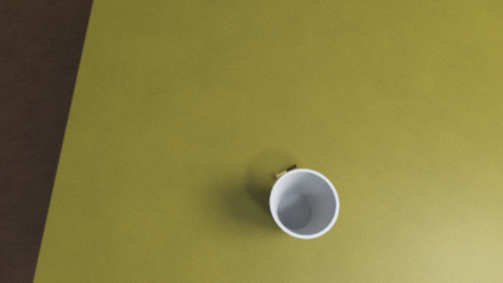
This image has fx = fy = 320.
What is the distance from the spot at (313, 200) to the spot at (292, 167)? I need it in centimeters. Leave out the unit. 5.4
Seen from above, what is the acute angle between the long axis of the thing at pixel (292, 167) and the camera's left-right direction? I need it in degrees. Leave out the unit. 29
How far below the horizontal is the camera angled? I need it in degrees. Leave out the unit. 71
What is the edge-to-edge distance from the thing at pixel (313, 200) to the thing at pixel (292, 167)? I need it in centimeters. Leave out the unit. 2.1
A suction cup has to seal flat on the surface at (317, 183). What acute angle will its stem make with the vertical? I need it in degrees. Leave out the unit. 82
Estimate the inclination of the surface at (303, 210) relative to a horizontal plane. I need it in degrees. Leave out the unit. 0
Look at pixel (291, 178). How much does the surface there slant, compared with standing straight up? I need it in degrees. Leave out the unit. 8
